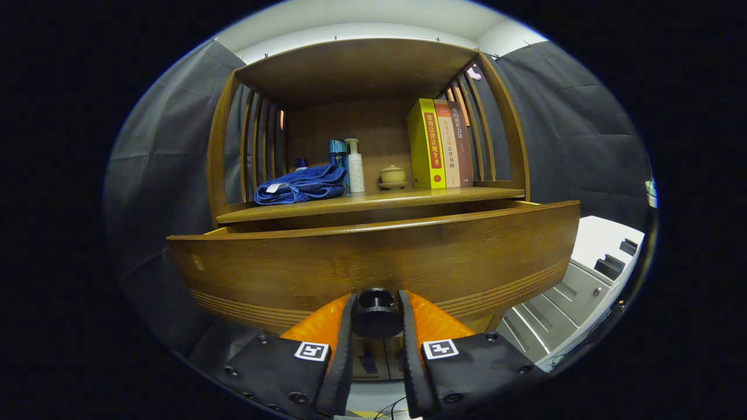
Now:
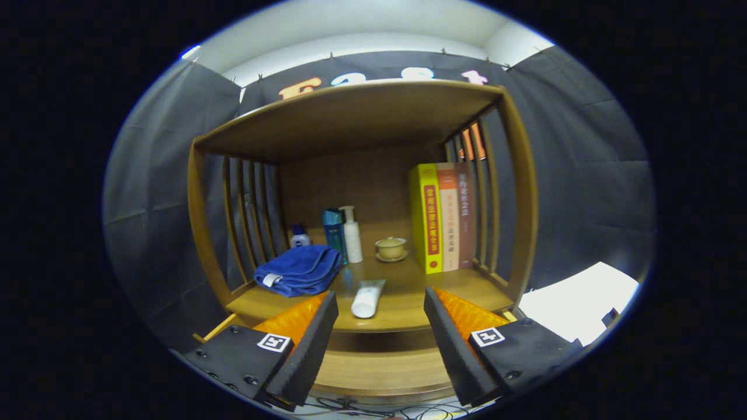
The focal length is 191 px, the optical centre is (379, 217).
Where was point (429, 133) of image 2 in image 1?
[424, 85]
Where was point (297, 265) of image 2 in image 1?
[306, 172]
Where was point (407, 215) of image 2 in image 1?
[406, 150]
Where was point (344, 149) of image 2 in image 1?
[351, 95]
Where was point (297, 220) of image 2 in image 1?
[301, 156]
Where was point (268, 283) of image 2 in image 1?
[272, 190]
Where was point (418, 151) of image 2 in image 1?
[415, 102]
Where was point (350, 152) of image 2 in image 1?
[355, 101]
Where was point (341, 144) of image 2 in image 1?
[350, 89]
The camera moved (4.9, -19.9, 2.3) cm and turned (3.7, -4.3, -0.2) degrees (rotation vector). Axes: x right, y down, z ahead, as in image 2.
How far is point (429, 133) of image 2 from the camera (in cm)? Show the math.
Same point in image 1: (424, 85)
Lens distortion: too large to triangulate
Depth ~ 41.8 cm
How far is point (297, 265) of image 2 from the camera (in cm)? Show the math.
Same point in image 1: (306, 172)
Lens distortion: too large to triangulate
Depth ~ 37.6 cm
